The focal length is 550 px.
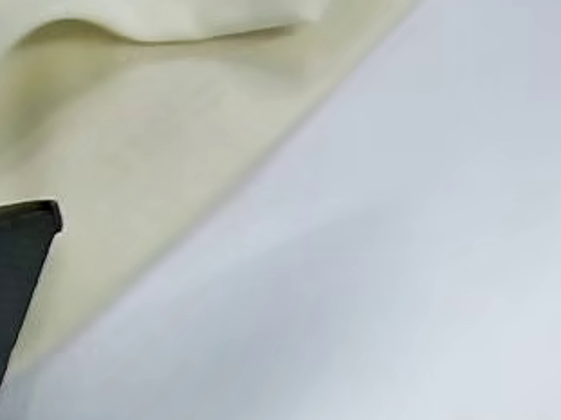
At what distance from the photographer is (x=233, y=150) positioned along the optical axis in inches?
4.94

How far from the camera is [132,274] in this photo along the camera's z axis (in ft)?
0.360

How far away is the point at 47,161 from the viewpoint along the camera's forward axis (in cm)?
10.8

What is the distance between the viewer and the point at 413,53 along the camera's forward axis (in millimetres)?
157

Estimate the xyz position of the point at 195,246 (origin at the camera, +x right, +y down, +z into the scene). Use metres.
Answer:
(-0.017, 0.007, 0.116)

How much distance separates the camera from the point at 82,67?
11.5 centimetres

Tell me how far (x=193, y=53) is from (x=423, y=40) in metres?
0.072

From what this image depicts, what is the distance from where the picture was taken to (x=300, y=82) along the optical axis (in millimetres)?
138

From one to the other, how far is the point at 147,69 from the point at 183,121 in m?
0.014

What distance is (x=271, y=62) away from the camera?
13.6 centimetres

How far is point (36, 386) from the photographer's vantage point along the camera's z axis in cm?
9.8

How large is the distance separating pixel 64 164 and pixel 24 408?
44 millimetres

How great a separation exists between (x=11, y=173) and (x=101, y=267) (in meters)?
0.023

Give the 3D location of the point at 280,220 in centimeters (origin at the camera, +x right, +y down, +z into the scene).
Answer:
(0.0, 0.2, 12.5)

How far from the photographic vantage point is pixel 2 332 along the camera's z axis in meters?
0.084

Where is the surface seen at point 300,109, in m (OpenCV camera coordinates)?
(0.005, -0.025, 0.136)

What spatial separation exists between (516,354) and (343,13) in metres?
0.102

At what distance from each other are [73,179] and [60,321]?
0.088ft
